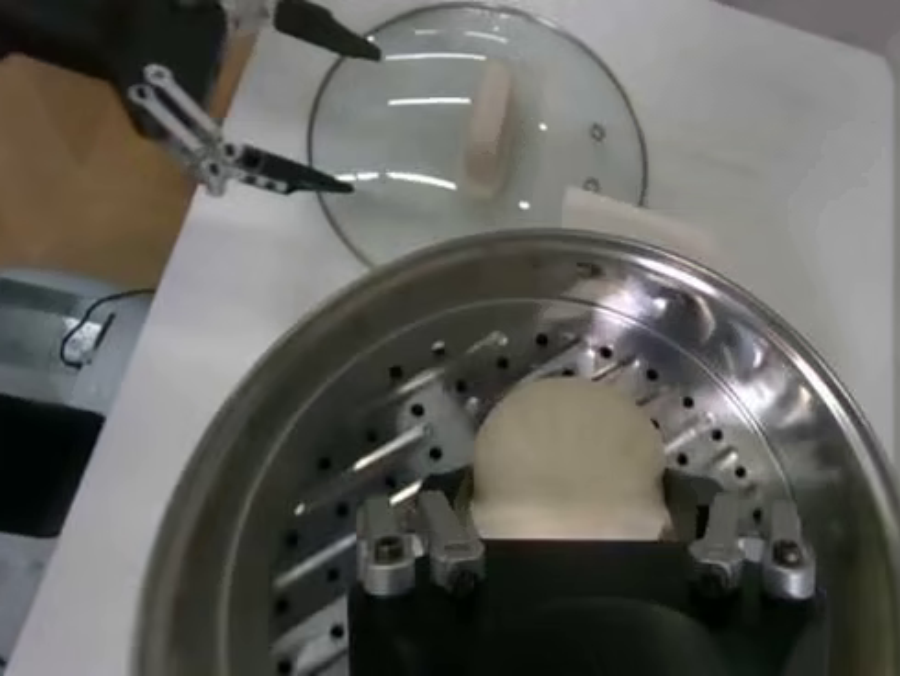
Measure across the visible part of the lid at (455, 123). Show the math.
Actual size ≈ 27.3 cm
Edge pixels: (311, 155), (620, 87)
Size in pixels = √((620 − 311)² + (155 − 87)²) = 316 px
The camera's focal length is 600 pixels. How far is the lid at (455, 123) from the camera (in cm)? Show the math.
Depth = focal length × actual size ÷ size in pixels = 600 × 27.3 ÷ 316 = 51.8 cm
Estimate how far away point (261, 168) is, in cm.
34.2
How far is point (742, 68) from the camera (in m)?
0.57
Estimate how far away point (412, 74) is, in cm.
51.2
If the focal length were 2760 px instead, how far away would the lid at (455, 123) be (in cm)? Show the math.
Depth = focal length × actual size ÷ size in pixels = 2760 × 27.3 ÷ 316 = 238.4 cm
